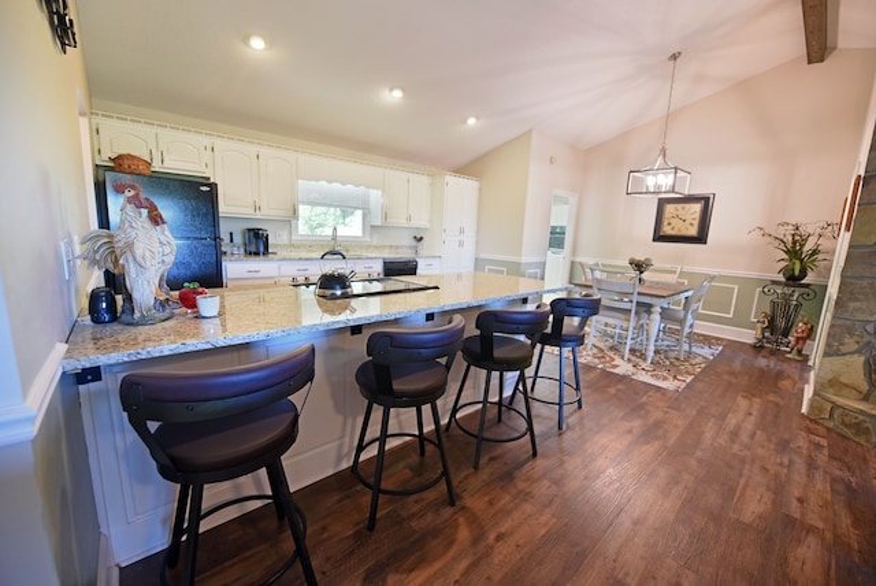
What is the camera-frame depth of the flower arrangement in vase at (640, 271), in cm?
364.6
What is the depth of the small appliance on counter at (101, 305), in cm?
124.6
